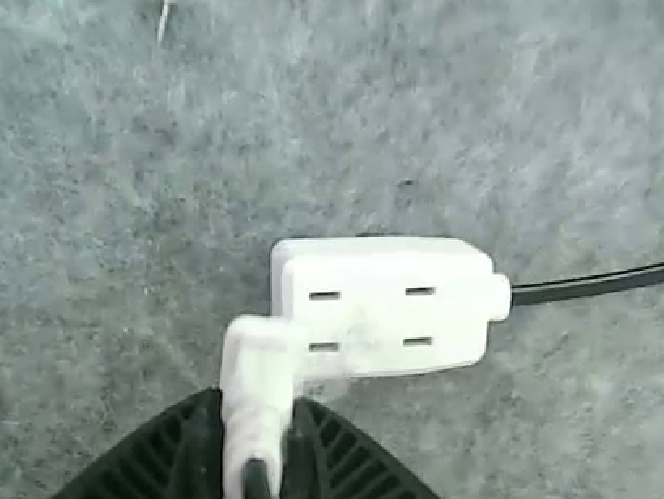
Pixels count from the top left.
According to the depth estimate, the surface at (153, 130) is six inches from the camera.
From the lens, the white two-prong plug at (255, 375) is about five inches away.
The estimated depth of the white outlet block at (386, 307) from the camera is six inches.
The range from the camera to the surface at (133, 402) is seven inches.
